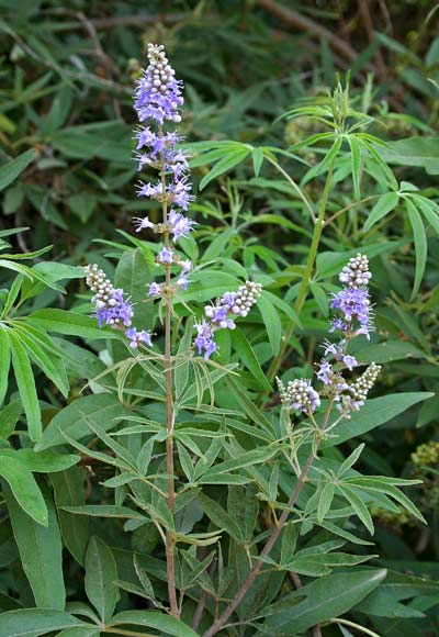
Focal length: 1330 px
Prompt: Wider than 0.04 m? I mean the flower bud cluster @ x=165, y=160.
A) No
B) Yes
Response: A)

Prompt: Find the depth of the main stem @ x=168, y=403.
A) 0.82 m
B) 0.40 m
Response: A)

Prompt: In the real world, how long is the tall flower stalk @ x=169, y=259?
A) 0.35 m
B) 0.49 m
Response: A)

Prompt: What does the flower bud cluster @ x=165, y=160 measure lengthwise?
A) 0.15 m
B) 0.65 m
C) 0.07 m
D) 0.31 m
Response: A)

